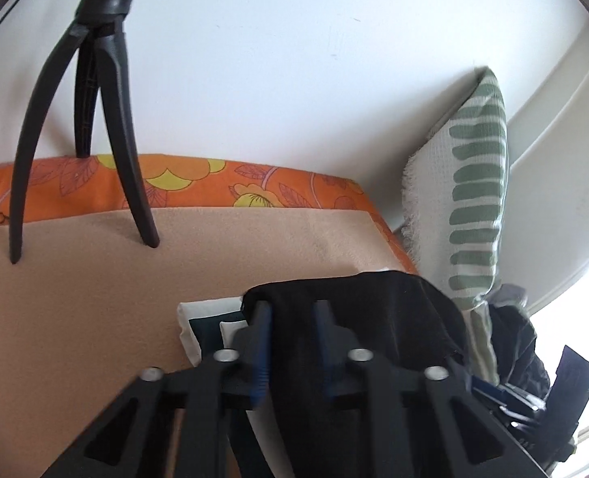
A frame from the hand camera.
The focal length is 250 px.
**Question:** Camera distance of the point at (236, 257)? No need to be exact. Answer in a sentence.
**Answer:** That's 19cm.

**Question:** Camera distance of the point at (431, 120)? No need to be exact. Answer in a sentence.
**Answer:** That's 46cm.

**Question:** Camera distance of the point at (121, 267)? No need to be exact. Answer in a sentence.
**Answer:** That's 13cm.

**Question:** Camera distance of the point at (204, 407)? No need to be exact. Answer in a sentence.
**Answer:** That's 5cm.

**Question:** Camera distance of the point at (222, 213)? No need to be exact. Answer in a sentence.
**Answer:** That's 21cm.

